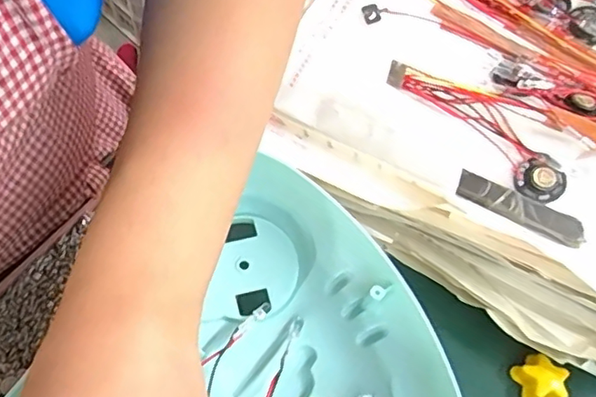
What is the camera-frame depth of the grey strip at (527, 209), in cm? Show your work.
Opposite edges: (458, 181), (583, 239)
Physical size parallel to the image plane: about 7.9 cm
Apparent size = sqrt((583 - 458)^2 + (239 - 181)^2) = 138 px
Focal length: about 550 px
Distance from the camera = focal length * physical size / apparent size = 550 * 7.9 / 138 = 31.5 cm
